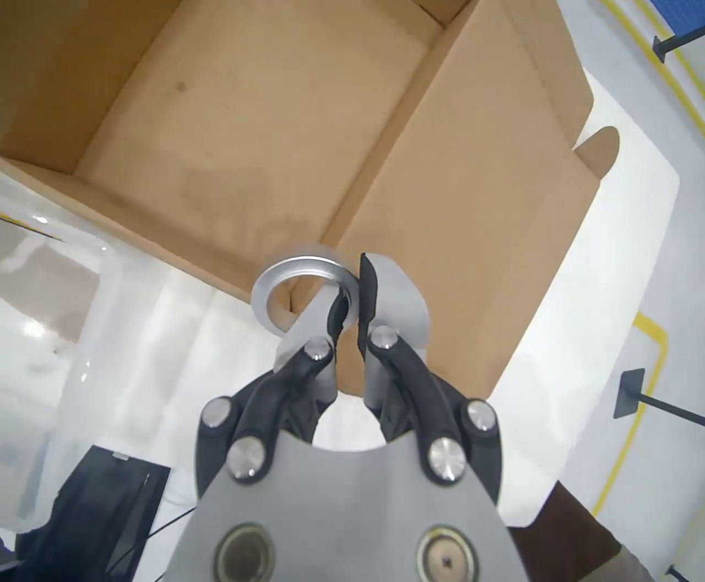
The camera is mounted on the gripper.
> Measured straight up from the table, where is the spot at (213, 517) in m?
Its height is 0.203 m.
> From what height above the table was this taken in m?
It's 0.251 m up.
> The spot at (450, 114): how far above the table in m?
Its height is 0.061 m.
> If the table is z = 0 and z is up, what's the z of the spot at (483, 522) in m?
It's 0.216 m up.
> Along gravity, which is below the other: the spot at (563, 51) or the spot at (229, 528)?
The spot at (563, 51) is lower.
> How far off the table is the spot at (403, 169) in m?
It's 0.064 m up.
